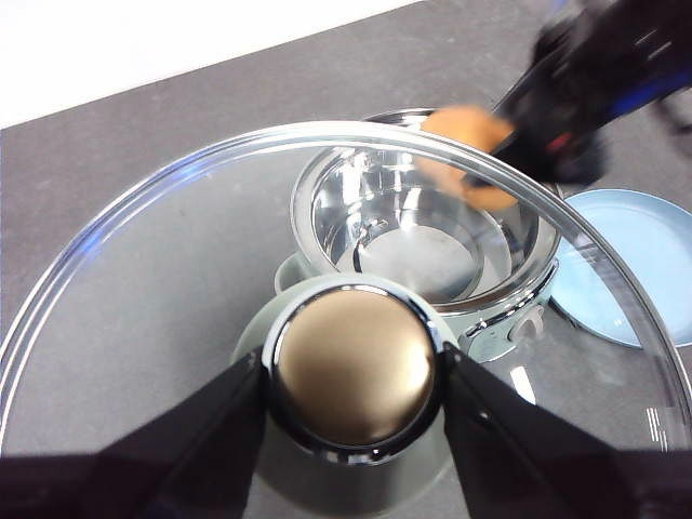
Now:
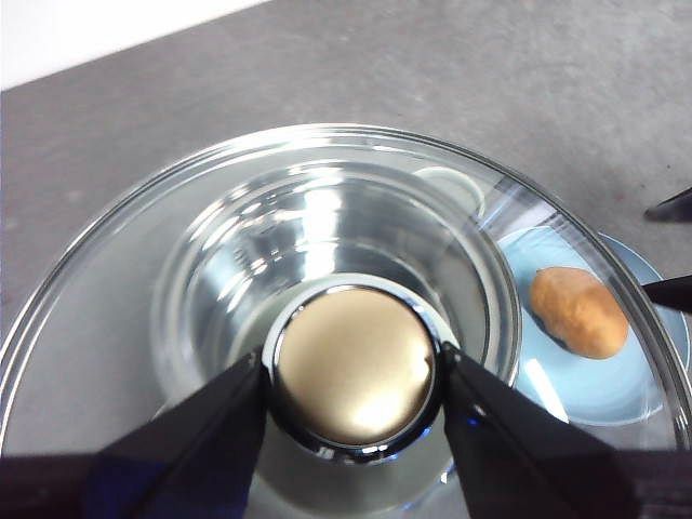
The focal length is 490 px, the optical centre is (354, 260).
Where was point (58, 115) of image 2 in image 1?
[224, 91]
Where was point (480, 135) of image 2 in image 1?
hidden
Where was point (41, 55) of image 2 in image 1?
[216, 46]
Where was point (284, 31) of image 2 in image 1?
[401, 34]
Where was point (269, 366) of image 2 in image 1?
moved
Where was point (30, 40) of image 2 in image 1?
[210, 33]
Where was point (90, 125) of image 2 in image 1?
[246, 100]
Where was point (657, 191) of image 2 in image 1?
out of view
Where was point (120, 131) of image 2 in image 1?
[267, 104]
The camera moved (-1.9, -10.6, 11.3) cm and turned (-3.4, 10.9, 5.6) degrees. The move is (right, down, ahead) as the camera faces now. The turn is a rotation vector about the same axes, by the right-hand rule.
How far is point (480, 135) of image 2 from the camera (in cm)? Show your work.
Same point in image 1: hidden, so can't triangulate
Depth by eye: about 60.2 cm
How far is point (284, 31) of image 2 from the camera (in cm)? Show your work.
Same point in image 1: (401, 34)
Lens distortion: small
With the camera's turn undone = (401, 34) rotated by (3.4, -10.9, -5.6) degrees = (283, -2)
Parallax in y = -2 - 31 = -33 px
Pixels from centre = -2 - 260 = -262 px
Depth = (focal length * move down - pixels from centre * move ahead) / parallax = (490 * (-10.6) - (-262) * 11.3) / (-33) = (-5194 - (-2960.6)) / (-33) = -2233.4 / (-33) = 67.7 cm
